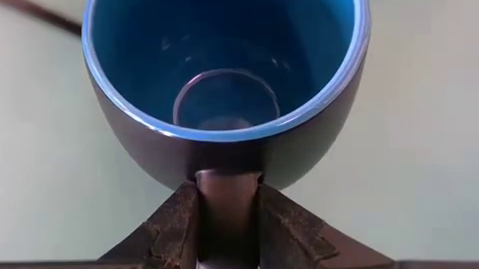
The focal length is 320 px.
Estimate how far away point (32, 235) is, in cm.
19.4
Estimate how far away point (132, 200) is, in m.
0.199
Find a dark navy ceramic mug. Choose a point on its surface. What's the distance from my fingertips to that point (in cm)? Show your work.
Where the fingertips would meet: pixel (225, 195), depth: about 11.0 cm
Dark navy ceramic mug: pixel (227, 37), depth: about 14.5 cm
Ahead = object depth - fingertip depth = 14.5 - 11.0 = 3.5 cm
Right of the fingertips: about 0.4 cm
Down from the fingertips: about -6.5 cm
Total distance = sqrt(ahead^2 + right^2 + down^2) = sqrt(3.5^2 + 0.4^2 + (-6.5)^2) = 7.4 cm
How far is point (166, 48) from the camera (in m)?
0.140
